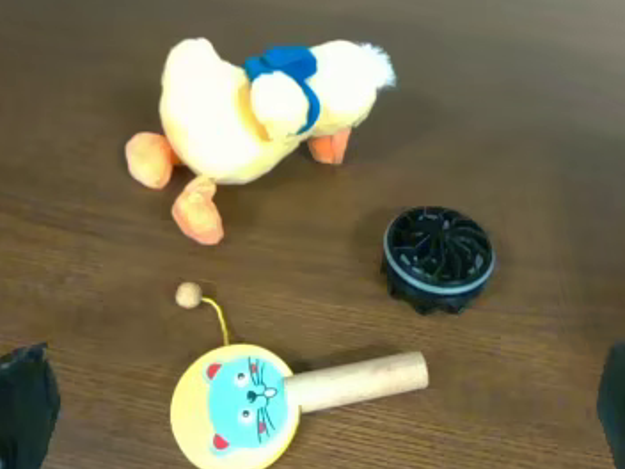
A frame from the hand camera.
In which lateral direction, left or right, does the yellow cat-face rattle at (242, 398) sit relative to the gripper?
left
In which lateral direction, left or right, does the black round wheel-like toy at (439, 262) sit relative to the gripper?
right
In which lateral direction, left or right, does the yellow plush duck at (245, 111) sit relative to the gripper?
left
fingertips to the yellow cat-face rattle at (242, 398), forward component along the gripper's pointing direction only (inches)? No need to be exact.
about 4 inches
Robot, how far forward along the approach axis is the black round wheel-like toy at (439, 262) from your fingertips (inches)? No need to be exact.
about 6 inches
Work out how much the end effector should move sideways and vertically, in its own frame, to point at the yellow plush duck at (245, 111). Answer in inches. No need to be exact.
left by 2 inches, down by 1 inch
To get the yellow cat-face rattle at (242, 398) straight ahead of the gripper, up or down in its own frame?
down
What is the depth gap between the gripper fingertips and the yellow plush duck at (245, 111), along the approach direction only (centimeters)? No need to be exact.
about 19 centimeters
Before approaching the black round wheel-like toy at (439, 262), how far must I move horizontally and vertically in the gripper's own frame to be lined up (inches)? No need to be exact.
right by 2 inches, down by 3 inches
